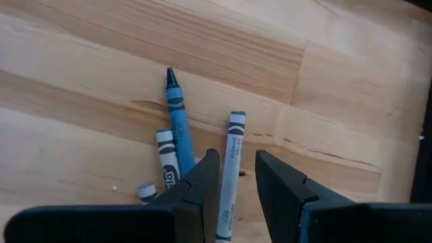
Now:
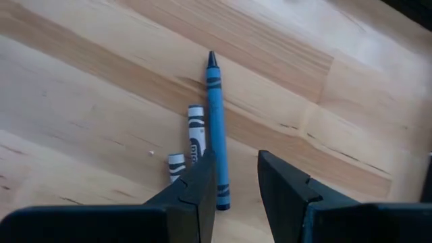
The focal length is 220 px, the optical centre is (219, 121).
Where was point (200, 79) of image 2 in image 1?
[159, 101]
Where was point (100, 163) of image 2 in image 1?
hidden
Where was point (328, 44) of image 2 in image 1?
[297, 37]
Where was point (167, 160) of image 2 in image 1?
[136, 193]
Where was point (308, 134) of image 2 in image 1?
[284, 139]
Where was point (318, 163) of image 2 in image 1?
[300, 168]
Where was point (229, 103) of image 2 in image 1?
[195, 121]
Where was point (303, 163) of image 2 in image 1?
hidden
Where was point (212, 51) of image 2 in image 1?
[170, 68]
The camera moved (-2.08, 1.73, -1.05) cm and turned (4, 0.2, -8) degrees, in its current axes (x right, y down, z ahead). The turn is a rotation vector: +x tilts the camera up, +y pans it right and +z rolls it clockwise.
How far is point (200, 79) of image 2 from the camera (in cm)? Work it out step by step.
In image 1: (159, 101)
Lens distortion: small
Without the rotation = (159, 101) rotated by (-4, -0.2, 8) degrees = (161, 108)
Shift in x = 161 − 200 = -39 px
Pixels from centre = 161 − 219 = -58 px
Depth = (focal length × move right − pixels from centre × move ahead) ÷ shift = (220 × (-2.08) − (-58) × (-1.05)) ÷ (-39) = (-457.6 − 60.9) ÷ (-39) = -518.5 ÷ (-39) = 13.3 cm
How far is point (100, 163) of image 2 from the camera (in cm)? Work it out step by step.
In image 1: hidden, so can't triangulate
Depth by eye ≈ 11.6 cm
